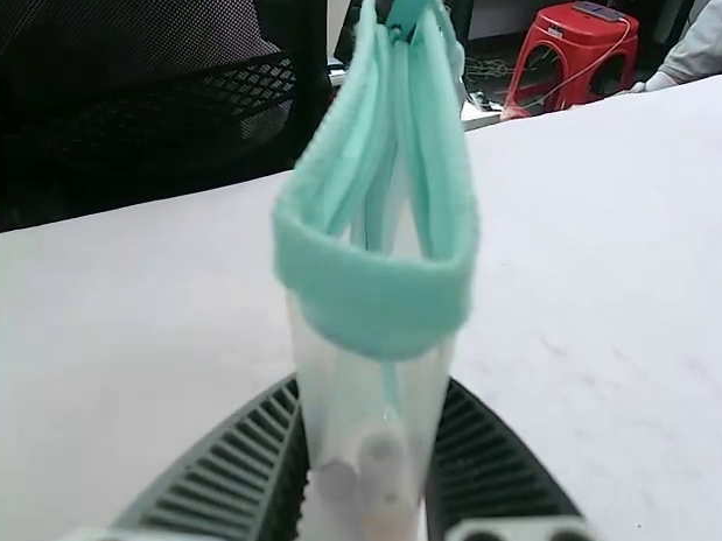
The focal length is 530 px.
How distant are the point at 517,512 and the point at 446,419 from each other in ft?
0.103

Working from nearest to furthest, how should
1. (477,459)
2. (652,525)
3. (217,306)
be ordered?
1. (477,459)
2. (652,525)
3. (217,306)

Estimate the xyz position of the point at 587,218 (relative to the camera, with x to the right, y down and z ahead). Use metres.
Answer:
(0.152, -0.035, 0.355)

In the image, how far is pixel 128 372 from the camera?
0.297m

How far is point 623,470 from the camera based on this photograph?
9.51 inches

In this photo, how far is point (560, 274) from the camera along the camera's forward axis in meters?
0.322

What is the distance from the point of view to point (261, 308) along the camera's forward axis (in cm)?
32.2

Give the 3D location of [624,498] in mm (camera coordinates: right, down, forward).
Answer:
(117, 101, 233)

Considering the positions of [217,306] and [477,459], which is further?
[217,306]

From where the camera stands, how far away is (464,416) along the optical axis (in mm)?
110

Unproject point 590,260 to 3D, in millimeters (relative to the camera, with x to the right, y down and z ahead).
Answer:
(143, -6, 329)

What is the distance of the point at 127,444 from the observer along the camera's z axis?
268 mm

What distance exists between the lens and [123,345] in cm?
31.0

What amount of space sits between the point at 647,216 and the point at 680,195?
1.41 inches

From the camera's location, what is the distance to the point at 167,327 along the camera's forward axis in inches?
12.50

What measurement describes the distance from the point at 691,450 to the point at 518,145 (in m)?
0.253

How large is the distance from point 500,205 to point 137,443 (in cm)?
27.0

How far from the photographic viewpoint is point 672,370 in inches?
10.77

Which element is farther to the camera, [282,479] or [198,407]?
[198,407]

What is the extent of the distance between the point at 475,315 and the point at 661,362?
9.9 cm

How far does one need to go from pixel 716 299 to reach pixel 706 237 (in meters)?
0.053

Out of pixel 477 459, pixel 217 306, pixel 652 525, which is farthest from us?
pixel 217 306

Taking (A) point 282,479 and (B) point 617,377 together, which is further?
(B) point 617,377
